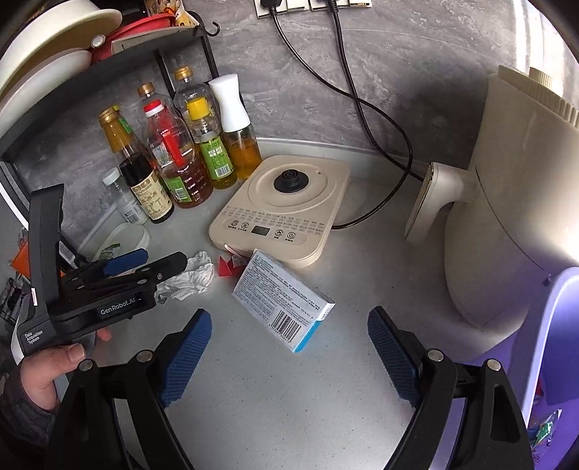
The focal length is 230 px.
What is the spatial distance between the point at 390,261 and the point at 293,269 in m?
0.124

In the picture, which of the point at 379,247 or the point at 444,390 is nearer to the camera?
the point at 444,390

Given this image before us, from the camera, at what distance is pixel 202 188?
0.402m

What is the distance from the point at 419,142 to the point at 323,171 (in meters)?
0.170

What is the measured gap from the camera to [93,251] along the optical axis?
1.152 ft

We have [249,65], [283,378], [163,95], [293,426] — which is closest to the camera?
[293,426]

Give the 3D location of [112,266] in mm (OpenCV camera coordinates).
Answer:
(-190, 31, 191)

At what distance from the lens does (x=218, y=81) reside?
0.973 feet

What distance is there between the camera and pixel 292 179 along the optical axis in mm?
346

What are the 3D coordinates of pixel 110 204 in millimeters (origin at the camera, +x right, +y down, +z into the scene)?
(-383, -72, 382)

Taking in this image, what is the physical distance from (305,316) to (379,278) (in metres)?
0.109

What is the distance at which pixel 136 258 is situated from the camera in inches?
8.73

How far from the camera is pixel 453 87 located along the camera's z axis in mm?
205

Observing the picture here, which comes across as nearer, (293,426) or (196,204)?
(293,426)

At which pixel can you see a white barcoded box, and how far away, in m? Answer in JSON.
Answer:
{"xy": [282, 298], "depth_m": 0.225}

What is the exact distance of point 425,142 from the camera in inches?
11.55

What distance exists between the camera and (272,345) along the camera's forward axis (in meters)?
0.229

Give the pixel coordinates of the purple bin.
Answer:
(551, 345)

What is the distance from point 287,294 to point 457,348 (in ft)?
0.670
